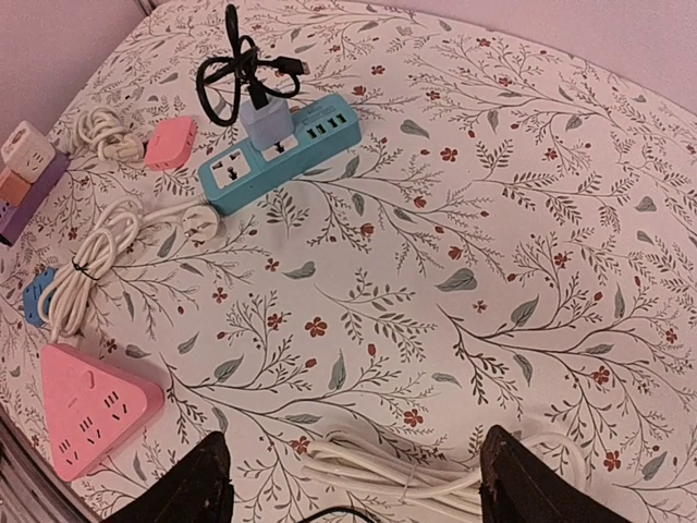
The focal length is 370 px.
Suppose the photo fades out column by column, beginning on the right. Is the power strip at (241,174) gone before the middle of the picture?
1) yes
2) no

2

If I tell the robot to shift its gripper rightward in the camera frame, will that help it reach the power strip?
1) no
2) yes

1

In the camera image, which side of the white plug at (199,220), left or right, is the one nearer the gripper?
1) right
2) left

1

